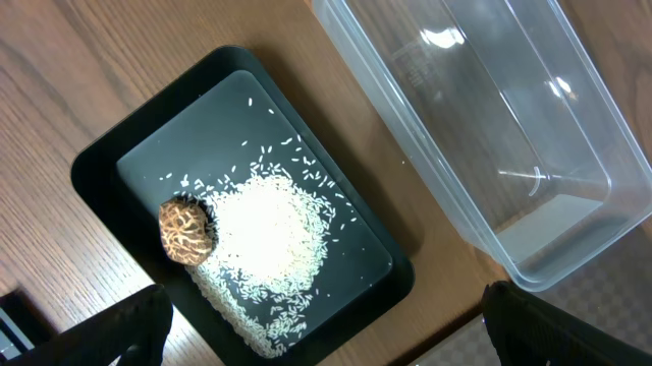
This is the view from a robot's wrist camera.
Measured left/right from the fingertips, the black tray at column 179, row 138 sits 141 millimetres left.
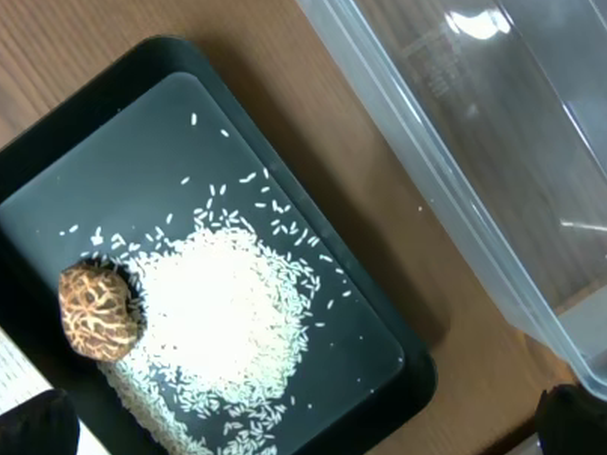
Measured left/right from the fingertips, the black tray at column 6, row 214 sits 195 millimetres left.
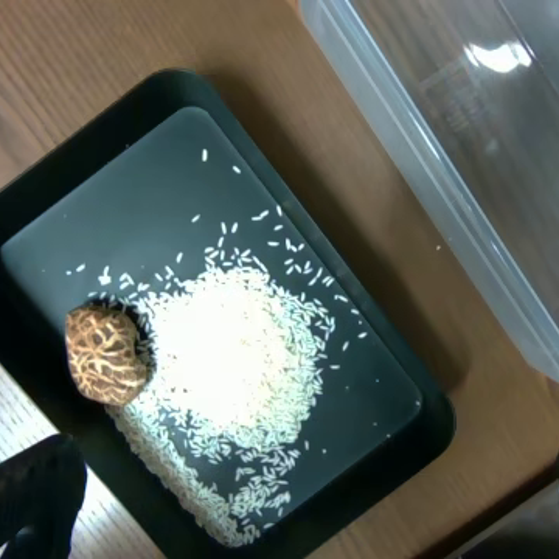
Measured left/right from the fingertips, the black tray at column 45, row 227 sits 173 millimetres left.
